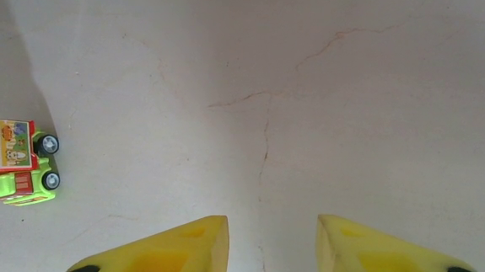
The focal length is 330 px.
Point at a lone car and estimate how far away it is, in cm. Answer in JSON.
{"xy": [24, 164], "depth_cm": 19.1}
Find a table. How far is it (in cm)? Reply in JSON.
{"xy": [337, 80], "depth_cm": 17.4}
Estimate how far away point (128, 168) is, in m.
0.198
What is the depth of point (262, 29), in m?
0.188
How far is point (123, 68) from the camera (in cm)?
20.9
